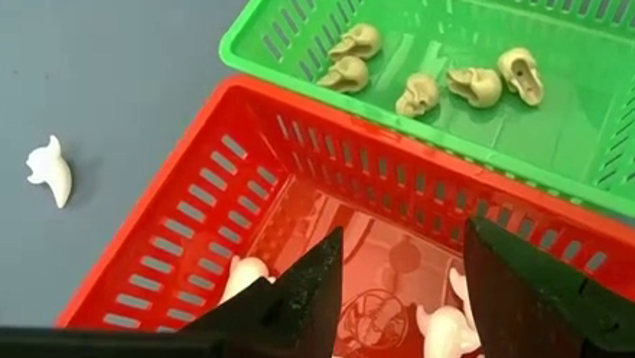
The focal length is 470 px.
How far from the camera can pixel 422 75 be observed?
200mm

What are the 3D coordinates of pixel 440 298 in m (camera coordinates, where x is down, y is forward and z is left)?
(0.045, 0.177, -0.047)

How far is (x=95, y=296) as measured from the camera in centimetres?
15.4

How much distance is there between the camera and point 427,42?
221mm

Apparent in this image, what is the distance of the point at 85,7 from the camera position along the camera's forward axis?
0.983 ft

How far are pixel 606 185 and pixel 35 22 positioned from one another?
1.106 ft

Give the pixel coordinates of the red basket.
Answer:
(195,241)

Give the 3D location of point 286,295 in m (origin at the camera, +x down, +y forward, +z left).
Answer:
(0.017, 0.069, 0.004)

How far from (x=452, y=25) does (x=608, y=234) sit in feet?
0.44

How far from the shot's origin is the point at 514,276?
7.5 cm

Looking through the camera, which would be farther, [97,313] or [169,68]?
[169,68]

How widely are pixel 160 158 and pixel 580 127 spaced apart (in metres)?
0.20

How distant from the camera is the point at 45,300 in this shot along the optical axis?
0.23 meters

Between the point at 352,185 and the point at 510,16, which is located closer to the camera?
the point at 352,185

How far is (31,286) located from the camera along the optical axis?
233mm

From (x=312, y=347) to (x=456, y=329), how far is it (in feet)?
0.36

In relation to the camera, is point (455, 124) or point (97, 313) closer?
point (97, 313)

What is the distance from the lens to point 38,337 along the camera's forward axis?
0.04m
